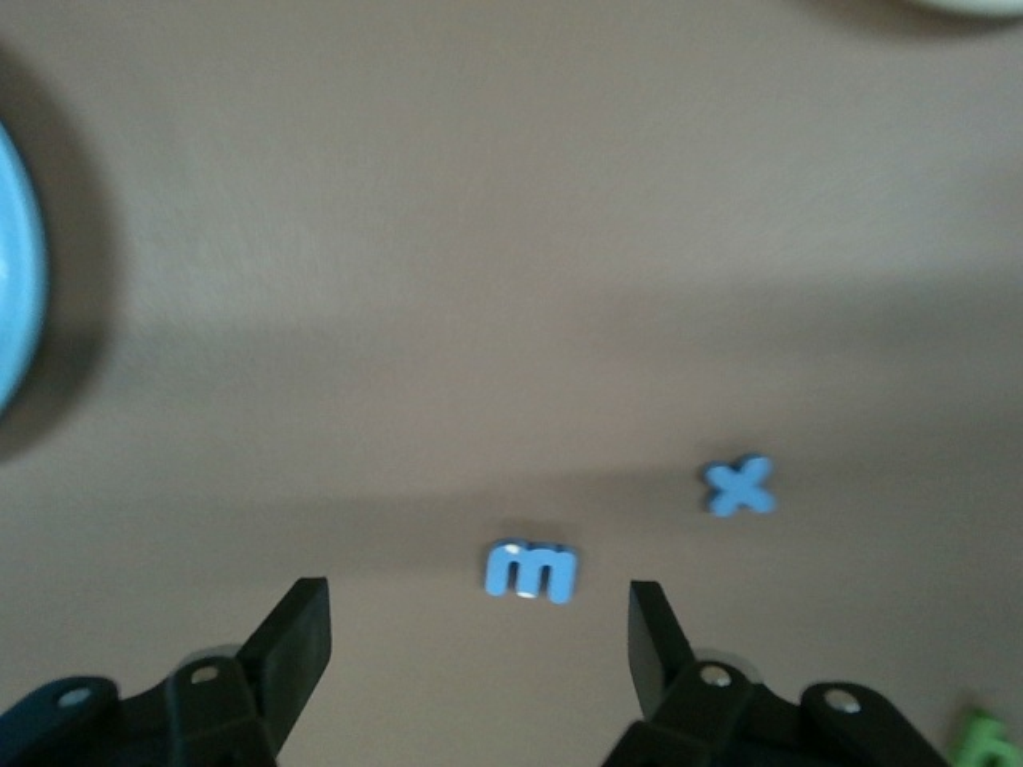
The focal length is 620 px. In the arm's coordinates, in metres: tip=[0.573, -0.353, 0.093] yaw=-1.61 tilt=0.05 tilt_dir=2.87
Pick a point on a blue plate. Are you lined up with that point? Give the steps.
Blue plate: at (23, 246)
Going straight down, the gripper lands at: (495, 502)
Error right in the picture ≈ -0.167 m
Error up in the picture ≈ 0.108 m
Picture right, in the arm's axes = (cos(yaw), sin(yaw)) = (cos(-1.61), sin(-1.61)) = (-0.039, -0.999)
Picture up, in the arm's axes = (-sin(yaw), cos(yaw)) = (0.999, -0.039)
Move = error right × picture right + error up × picture up = -0.167 × (-0.039, -0.999) + 0.108 × (0.999, -0.039) = (0.114, 0.163) m
New position = tip + move = (0.573, -0.353) + (0.114, 0.163) = (0.687, -0.190) m
Distance to move = √(0.114² + 0.163²) = 0.199 m
Lined up (within 0.02 m)? 0.199 ≥ 0.02, so no
